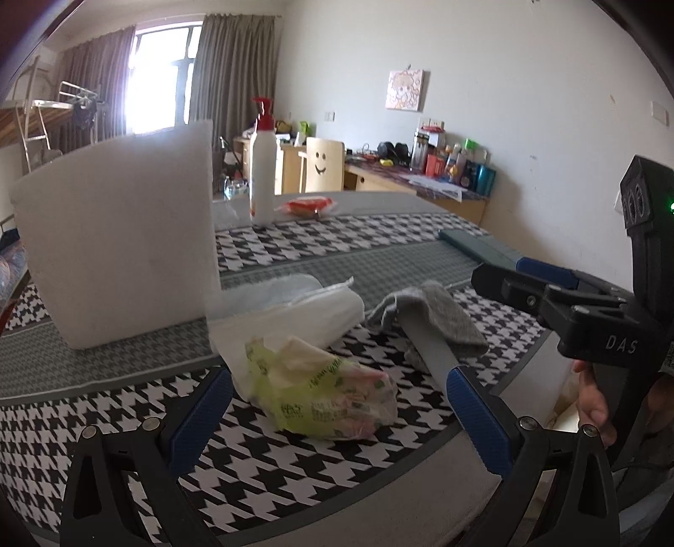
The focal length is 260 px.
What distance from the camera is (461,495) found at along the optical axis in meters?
0.108

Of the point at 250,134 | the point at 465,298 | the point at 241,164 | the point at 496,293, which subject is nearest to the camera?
the point at 496,293

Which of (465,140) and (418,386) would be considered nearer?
(418,386)

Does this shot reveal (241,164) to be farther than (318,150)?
Yes

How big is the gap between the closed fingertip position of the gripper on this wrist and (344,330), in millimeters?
67

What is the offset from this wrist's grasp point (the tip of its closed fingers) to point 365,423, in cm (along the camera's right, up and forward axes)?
(1.5, -4.0, 0.5)

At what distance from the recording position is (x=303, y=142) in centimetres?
173.1

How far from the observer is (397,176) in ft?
3.070

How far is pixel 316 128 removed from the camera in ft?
7.156

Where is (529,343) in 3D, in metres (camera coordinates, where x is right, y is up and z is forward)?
(0.213, -0.057, 0.229)

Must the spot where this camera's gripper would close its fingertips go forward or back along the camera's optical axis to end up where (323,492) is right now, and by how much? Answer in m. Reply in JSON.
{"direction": "back", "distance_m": 0.019}

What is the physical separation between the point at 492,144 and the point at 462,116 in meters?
0.238

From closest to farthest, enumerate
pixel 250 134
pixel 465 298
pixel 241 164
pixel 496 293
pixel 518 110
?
pixel 496 293
pixel 465 298
pixel 518 110
pixel 250 134
pixel 241 164

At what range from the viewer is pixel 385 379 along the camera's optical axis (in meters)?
0.149

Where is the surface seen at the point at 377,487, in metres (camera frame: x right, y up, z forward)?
(0.022, -0.110, 0.116)

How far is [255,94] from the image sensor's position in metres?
2.683

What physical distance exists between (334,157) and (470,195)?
0.626 meters

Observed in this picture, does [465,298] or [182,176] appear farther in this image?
[465,298]

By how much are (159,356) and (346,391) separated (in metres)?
0.148

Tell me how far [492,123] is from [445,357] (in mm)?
1317

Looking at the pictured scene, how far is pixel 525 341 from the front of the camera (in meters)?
0.232

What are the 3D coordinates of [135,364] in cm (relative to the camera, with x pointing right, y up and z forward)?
(-16.0, -5.6, 15.3)

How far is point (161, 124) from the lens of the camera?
232.3cm

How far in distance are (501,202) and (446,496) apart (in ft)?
4.216

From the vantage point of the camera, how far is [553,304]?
0.270 feet

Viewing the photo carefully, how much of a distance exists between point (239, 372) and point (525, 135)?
134.8cm

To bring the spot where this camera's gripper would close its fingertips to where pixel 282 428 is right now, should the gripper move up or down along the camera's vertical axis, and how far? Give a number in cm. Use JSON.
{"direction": "down", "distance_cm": 4.1}
